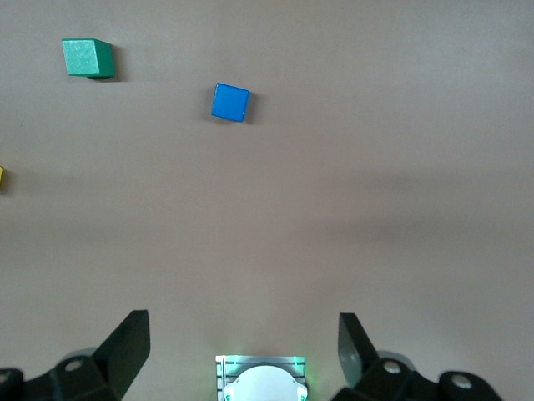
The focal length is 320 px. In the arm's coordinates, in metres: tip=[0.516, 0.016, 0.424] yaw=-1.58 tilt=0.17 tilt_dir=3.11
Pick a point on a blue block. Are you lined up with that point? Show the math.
Blue block: at (230, 99)
Spot straight below the gripper: (261, 167)
Gap right in the image ≈ -0.044 m
Gap up in the image ≈ 0.114 m
Image right, in the arm's axes = (cos(yaw), sin(yaw)) = (cos(-1.58), sin(-1.58)) = (-0.009, -1.000)
Image up, in the arm's axes = (-sin(yaw), cos(yaw)) = (1.000, -0.009)
Move = gap right × image right + gap up × image up = -0.044 × (-0.009, -1.000) + 0.114 × (1.000, -0.009) = (0.114, 0.043) m
New position = tip + move = (0.516, 0.016) + (0.114, 0.043) = (0.630, 0.059) m
Length of the move = √(0.114² + 0.043²) = 0.122 m
Lined up (within 0.02 m)? 0.122 ≥ 0.02, so no
